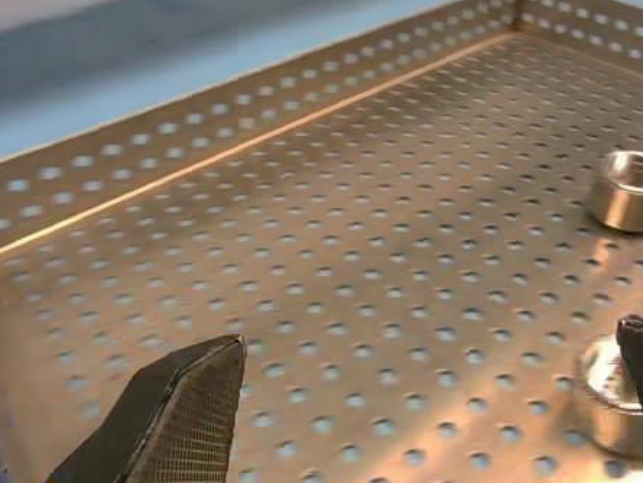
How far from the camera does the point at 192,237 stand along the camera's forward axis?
0.906 ft

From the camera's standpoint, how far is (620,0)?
1.214 feet

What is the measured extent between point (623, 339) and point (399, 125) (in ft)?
0.829

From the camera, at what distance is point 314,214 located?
11.14 inches

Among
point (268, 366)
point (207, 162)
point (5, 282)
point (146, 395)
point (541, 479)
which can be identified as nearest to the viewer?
point (146, 395)

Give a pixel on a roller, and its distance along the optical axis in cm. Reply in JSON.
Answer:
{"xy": [609, 396], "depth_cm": 17.7}

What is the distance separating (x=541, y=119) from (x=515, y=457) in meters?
0.221

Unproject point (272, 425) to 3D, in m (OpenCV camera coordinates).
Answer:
(-0.017, 0.063, 0.196)

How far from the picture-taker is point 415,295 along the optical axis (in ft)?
0.782

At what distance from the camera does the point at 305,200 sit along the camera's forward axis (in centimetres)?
29.1

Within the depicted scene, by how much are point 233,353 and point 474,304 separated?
153 millimetres

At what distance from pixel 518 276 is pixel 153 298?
156 millimetres

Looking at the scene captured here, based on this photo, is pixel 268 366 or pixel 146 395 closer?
pixel 146 395

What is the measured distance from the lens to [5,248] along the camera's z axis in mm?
280

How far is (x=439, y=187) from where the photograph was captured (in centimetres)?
29.3

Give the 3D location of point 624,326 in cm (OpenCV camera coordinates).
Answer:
(5.6, 1.6, 10.0)

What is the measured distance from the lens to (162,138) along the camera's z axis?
303 millimetres
